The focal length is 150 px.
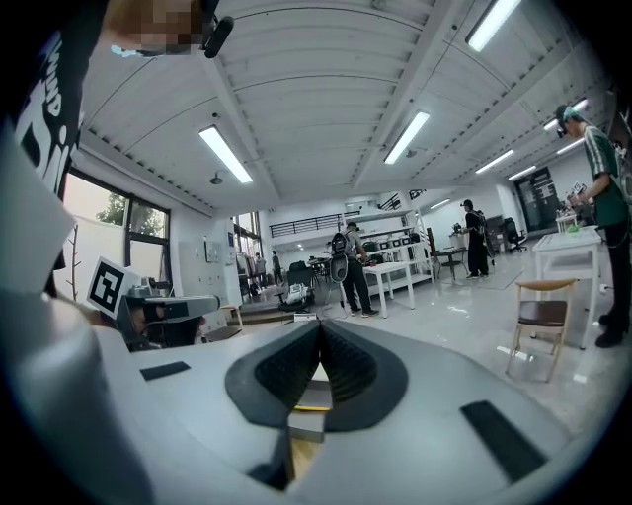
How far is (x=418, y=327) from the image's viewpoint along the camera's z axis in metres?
1.551

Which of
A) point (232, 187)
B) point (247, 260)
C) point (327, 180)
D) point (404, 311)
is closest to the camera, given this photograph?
point (404, 311)

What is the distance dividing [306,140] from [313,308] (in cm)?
328.3

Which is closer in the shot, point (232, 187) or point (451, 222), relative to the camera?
point (232, 187)

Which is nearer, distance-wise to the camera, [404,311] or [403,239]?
[404,311]

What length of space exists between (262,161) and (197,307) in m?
2.624

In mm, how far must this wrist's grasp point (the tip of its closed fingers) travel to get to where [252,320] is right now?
3453

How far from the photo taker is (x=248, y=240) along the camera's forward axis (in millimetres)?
4678

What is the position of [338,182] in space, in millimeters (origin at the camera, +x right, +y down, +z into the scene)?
(501, -1751, 3708)

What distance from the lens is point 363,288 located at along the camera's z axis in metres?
2.393

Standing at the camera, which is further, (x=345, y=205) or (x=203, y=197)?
(x=345, y=205)

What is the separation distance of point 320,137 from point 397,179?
2792 millimetres

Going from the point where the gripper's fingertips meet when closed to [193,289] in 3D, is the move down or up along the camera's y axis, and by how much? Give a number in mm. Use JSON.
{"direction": "down", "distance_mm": 664}

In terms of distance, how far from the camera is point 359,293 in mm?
2405

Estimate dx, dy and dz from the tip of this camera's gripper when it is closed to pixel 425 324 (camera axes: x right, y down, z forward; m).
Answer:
(1.370, 0.922, 1.454)

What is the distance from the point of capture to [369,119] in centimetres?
176.0

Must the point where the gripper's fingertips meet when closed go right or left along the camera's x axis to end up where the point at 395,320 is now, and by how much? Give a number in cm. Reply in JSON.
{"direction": "right", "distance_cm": 112.6}

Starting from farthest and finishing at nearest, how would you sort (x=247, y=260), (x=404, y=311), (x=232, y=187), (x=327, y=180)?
1. (x=247, y=260)
2. (x=327, y=180)
3. (x=232, y=187)
4. (x=404, y=311)

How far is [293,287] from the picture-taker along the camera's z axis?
2363 millimetres

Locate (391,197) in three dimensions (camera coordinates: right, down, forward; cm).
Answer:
(252.7, -181.0, 476.1)

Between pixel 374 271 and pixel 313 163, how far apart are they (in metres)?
2.337

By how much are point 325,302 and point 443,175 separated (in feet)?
16.648

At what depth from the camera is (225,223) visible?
4303mm

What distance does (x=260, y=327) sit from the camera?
8.617 ft

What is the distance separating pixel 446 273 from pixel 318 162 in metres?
4.328

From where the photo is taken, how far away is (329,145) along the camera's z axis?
2.281 m

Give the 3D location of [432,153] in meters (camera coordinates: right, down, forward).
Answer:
(2.571, -2.195, 2.559)
